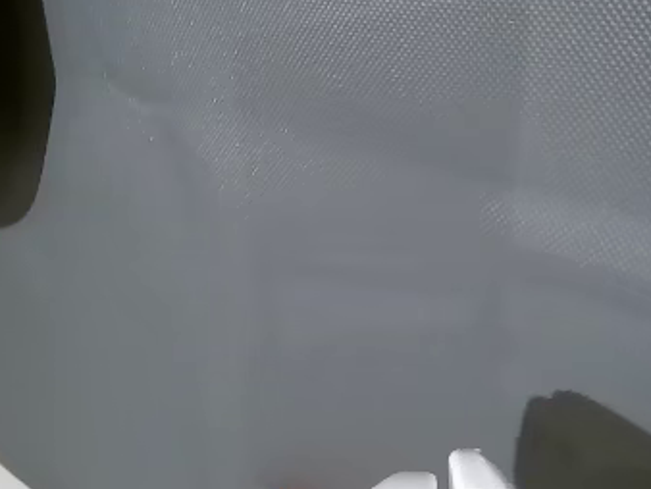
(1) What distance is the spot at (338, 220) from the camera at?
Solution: ~145 mm
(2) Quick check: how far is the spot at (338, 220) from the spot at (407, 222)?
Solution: ~18 mm
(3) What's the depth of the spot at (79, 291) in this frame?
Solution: ~239 mm
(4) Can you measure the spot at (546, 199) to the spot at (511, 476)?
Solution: ~64 mm
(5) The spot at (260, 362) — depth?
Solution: ~184 mm
